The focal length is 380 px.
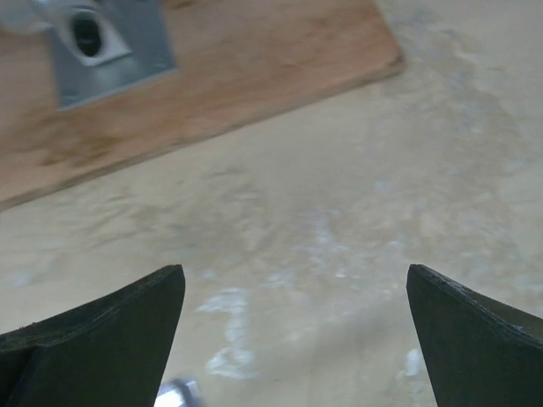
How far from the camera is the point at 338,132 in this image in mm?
285

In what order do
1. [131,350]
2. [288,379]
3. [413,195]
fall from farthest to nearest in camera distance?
[413,195], [288,379], [131,350]

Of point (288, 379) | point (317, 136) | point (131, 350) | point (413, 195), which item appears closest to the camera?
point (131, 350)

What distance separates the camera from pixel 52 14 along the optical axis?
27.3 centimetres

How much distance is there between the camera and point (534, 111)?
0.267 metres

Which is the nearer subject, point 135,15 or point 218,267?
point 218,267

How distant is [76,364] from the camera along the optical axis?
79 mm

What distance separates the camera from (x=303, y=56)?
298 mm

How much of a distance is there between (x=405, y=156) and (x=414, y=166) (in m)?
0.010

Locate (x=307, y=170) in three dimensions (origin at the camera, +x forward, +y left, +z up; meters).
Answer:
(0.280, -0.026, 0.024)

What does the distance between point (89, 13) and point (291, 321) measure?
25.3 centimetres

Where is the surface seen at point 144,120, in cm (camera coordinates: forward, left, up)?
(30.0, 9.7, 6.3)

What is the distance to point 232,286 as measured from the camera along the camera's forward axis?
260 mm

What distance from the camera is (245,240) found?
269 millimetres

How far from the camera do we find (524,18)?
0.293 metres

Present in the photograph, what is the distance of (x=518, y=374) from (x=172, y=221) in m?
0.245

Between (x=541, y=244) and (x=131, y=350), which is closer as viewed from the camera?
(x=131, y=350)

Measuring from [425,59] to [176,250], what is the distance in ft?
0.785

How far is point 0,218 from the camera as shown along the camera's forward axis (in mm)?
305

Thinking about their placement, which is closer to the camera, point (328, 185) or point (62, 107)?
point (328, 185)

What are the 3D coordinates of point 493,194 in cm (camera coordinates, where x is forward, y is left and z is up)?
(25.3, -15.3, 0.6)

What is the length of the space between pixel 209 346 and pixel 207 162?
132mm

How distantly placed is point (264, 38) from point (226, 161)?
106 millimetres
